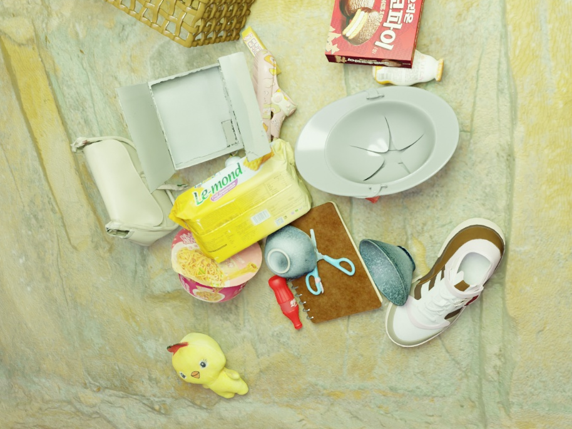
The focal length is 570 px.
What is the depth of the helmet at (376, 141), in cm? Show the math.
Opposite edges: (294, 160), (459, 127)
True span across the view: about 28.4 cm
Span in pixels = sqrt((459 - 294)^2 + (160 - 127)^2) = 168 px
Distance = focal length * true span / span in pixels = 570 * 28.4 / 168 = 96.4 cm
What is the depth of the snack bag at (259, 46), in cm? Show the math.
Opposite edges: (245, 28), (278, 74)
True span across the view: about 10.3 cm
Span in pixels = sqrt((278 - 245)^2 + (74 - 28)^2) = 57 px
Distance = focal length * true span / span in pixels = 570 * 10.3 / 57 = 103.0 cm
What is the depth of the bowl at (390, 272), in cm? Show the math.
Opposite edges: (368, 238), (400, 305)
True span across the view: about 13.5 cm
Span in pixels = sqrt((400 - 368)^2 + (305 - 238)^2) = 74 px
Distance = focal length * true span / span in pixels = 570 * 13.5 / 74 = 104.0 cm
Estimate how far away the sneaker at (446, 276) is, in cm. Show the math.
Opposite edges: (498, 226), (396, 344)
True span across the view: about 27.2 cm
Span in pixels = sqrt((498 - 396)^2 + (344 - 226)^2) = 156 px
Distance = focal length * true span / span in pixels = 570 * 27.2 / 156 = 99.4 cm
